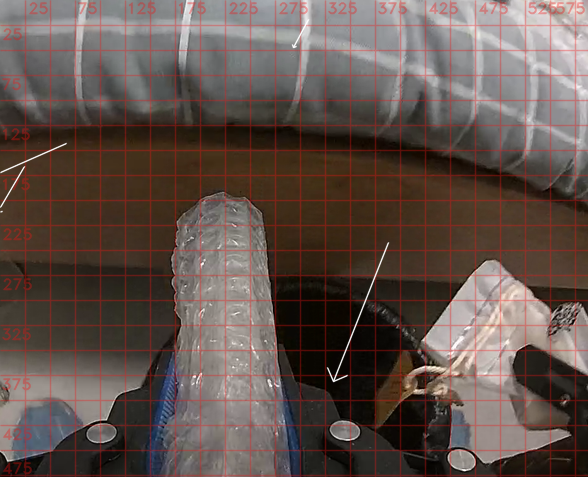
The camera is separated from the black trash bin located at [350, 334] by 40 cm.
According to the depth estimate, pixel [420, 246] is 33 cm from the camera.
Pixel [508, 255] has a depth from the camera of 36 cm.
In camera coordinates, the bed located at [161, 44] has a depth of 14 cm.
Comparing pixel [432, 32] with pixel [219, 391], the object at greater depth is pixel [432, 32].
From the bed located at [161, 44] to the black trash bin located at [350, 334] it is 34 cm.
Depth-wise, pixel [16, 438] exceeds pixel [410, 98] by 21 cm.
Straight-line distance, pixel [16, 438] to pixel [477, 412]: 76 cm.
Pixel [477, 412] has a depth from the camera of 61 cm.
